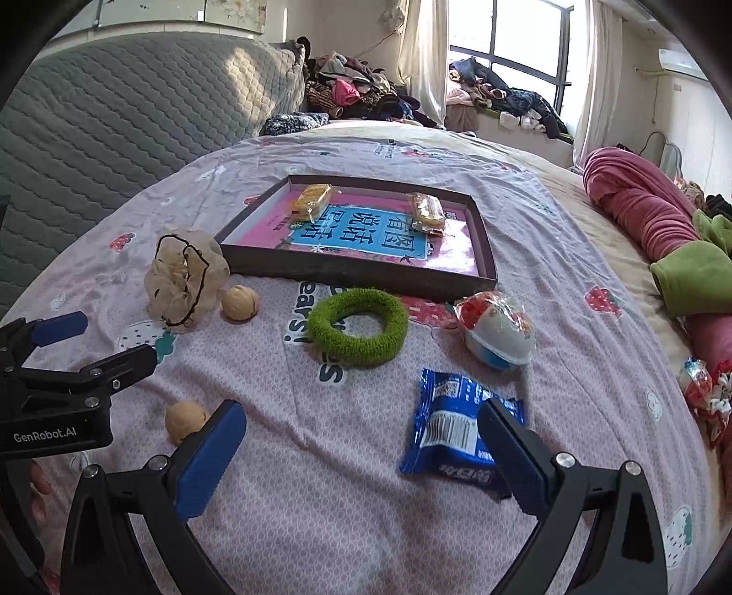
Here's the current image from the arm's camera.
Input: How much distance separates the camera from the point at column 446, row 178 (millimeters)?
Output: 496 mm
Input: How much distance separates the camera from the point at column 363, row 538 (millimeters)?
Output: 111 mm
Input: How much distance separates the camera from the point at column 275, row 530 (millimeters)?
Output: 109 mm
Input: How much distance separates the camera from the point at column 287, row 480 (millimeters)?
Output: 132 mm
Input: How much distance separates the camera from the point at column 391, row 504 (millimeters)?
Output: 125 mm
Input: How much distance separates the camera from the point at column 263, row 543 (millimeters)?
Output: 103 mm
